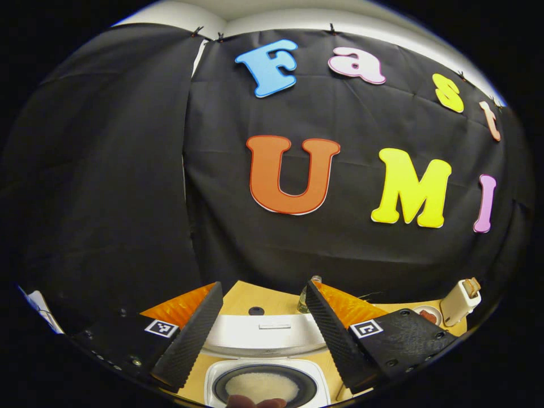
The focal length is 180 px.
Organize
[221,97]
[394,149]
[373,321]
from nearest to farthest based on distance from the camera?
[373,321] < [394,149] < [221,97]

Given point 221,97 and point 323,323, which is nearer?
point 323,323

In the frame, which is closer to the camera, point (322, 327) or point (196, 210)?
point (322, 327)

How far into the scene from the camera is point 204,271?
2.390 feet

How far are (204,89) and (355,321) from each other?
0.842 m

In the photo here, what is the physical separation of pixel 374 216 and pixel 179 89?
0.896 meters

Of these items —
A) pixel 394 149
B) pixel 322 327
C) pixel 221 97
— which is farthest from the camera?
pixel 221 97

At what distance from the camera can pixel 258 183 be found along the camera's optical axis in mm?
621

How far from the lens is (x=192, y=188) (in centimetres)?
65.7

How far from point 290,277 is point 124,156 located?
758 mm

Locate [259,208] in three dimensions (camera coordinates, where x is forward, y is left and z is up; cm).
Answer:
(63.8, 4.5, -1.9)

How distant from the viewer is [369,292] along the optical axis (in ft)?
1.888

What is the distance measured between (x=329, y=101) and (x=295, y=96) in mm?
119

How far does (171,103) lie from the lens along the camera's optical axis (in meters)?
0.494

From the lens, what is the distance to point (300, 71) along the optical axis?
0.485 metres

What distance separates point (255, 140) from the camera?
1.938ft

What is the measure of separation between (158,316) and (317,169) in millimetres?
575

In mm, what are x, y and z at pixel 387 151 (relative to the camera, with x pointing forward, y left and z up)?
(483, -378, 198)

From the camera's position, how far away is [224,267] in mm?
730

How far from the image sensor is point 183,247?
2.107 ft

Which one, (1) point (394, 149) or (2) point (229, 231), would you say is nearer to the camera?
(1) point (394, 149)

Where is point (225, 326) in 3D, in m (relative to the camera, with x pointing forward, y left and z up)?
(0.113, 0.038, -0.114)

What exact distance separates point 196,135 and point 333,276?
2.617 ft
